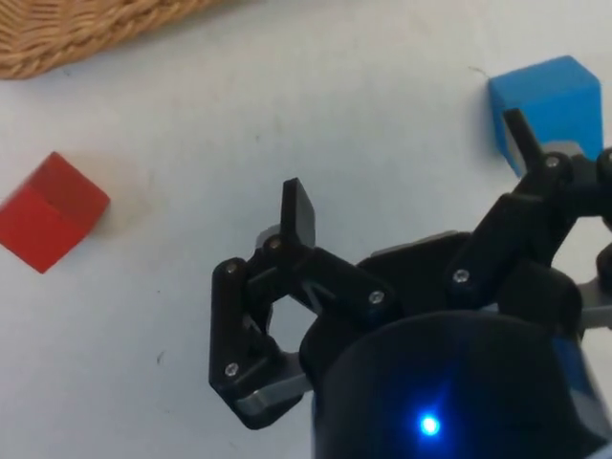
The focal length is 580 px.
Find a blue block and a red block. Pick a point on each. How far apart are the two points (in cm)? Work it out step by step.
Blue block: pixel (545, 100), depth ≈ 32.5 cm
Red block: pixel (48, 225), depth ≈ 37.2 cm
Difference in the image plane ≈ 30.4 cm
Depth difference = 37.2 − 32.5 = 4.7 cm
Distance = √(difference in the image plane² + depth difference²) = √(30.4² + 4.7²) = 30.8 cm
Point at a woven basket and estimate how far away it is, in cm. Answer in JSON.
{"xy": [67, 39], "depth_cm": 29.9}
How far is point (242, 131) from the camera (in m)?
0.389
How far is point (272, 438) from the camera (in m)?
0.559
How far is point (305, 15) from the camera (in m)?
0.348
